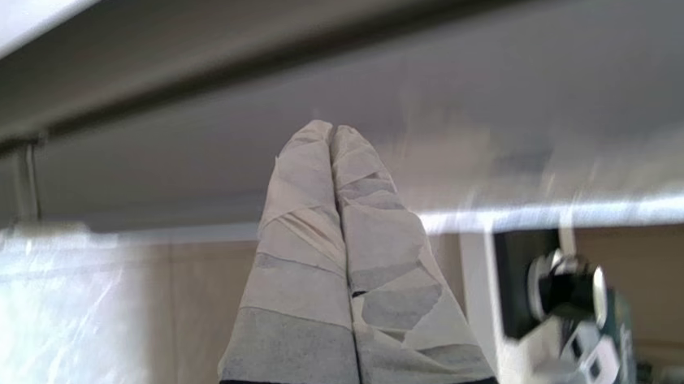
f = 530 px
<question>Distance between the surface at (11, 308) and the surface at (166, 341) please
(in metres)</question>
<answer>0.408 m.</answer>
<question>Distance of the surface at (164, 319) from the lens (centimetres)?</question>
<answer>135.1 cm.</answer>
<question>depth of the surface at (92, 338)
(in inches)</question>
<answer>46.4 in.</answer>
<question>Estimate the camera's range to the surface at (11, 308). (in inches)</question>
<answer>41.1 in.</answer>
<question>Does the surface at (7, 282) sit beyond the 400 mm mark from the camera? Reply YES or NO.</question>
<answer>YES.</answer>
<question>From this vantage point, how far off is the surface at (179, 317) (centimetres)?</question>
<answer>139.1 cm.</answer>
